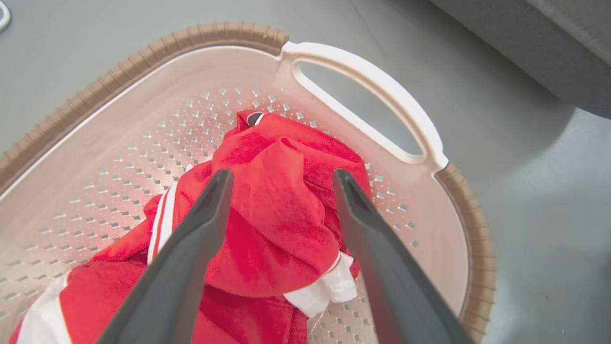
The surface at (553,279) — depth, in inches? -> Its depth is about 12.2 inches.
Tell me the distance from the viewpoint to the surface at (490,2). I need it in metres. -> I'd say 0.269 metres.
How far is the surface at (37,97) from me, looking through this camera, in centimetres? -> The surface at (37,97) sits about 26.8 centimetres away.
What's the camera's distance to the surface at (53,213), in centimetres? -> About 16.2 centimetres.
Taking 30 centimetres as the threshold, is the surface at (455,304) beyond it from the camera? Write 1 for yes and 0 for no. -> 0
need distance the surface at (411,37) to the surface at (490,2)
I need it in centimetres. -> Close to 10.9 centimetres.
